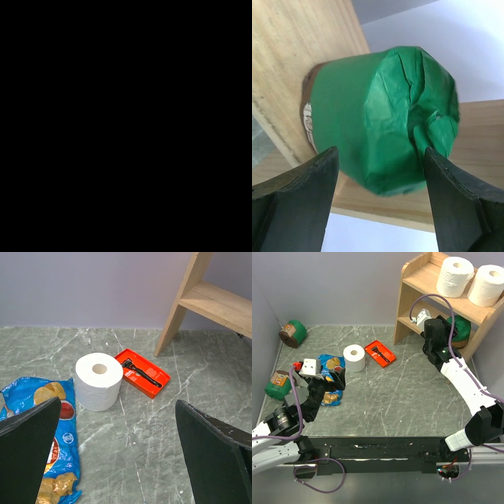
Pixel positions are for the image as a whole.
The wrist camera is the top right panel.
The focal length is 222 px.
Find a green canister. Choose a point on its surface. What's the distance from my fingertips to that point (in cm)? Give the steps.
Where the fingertips would meet: at (380, 152), depth ≈ 14.9 cm
Green canister: at (379, 114), depth ≈ 14.1 cm
Ahead = object depth − fingertip depth = 14.1 − 14.9 = -0.8 cm
Right of the fingertips ≈ -0.1 cm
Down from the fingertips ≈ -2.5 cm
Straight-line distance = √(ahead² + right² + down²) = √((-0.8)² + (-0.1)² + (-2.5)²) = 2.6 cm
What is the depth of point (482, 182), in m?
0.086
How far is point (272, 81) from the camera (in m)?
0.195
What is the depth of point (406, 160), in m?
0.146
